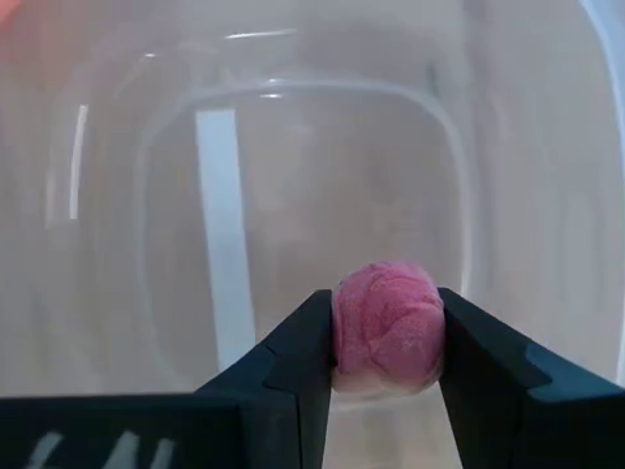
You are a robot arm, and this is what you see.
Operator: For this image, determine the depth of the surface at column 550, row 370. Tell me briefly.
Robot: Roughly 62 millimetres.
Operator: The surface at column 522, row 295 is how far from the camera? Tell me briefly.
Robot: About 131 millimetres from the camera.
Operator: Estimate how far from the lens the surface at column 17, row 123 is. Answer in a sentence.
Robot: The depth is 142 millimetres.
Operator: I'm checking: the surface at column 495, row 93 further than 180 millimetres from the camera?
Robot: No.
Operator: Taking 70 millimetres as the threshold, is the surface at column 69, row 163 beyond it from the camera?
Robot: Yes.
Operator: Is the gap between the camera and the surface at column 461, row 119 smaller than 70 millimetres?
Robot: No.
